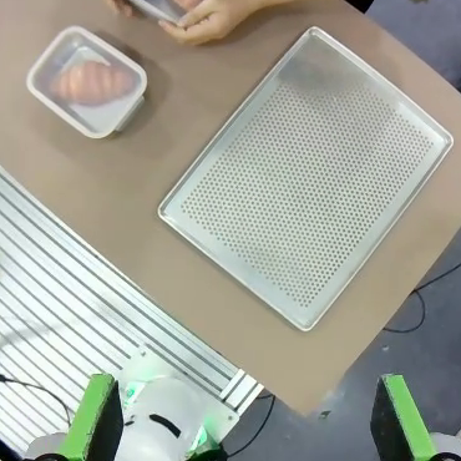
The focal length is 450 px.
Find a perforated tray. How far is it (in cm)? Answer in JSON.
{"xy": [307, 175], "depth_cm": 69.5}
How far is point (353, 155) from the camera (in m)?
0.69
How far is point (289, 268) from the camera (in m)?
0.70
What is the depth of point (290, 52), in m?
0.68
